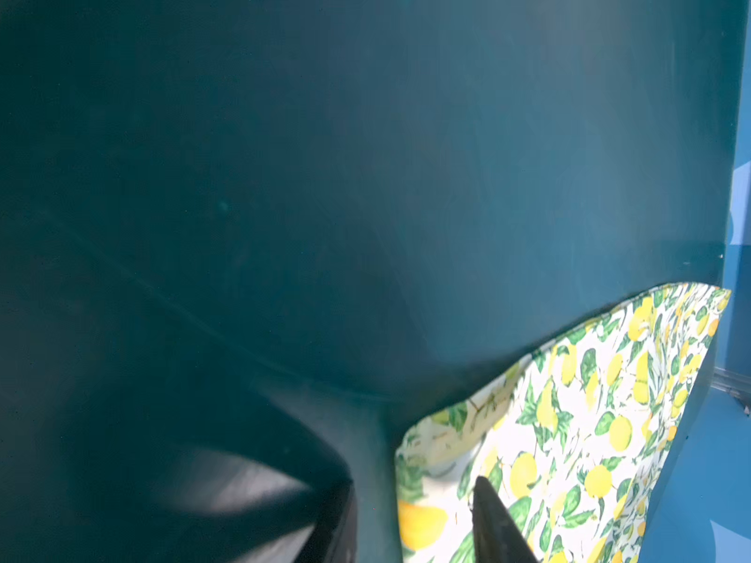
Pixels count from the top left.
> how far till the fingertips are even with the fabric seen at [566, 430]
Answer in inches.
Close to 2.4 in.
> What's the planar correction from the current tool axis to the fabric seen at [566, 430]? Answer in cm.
It's 8.5 cm right and 4.8 cm down.
